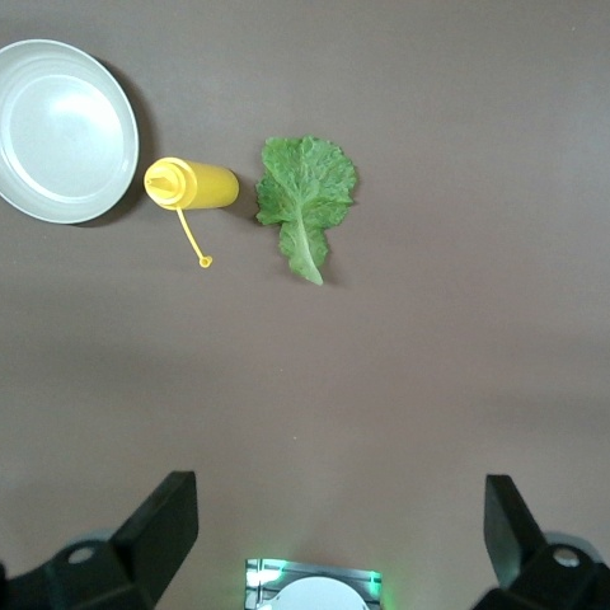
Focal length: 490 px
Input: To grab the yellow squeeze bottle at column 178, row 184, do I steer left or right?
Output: Left
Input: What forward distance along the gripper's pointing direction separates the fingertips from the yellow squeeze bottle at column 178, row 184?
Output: 29.9 centimeters
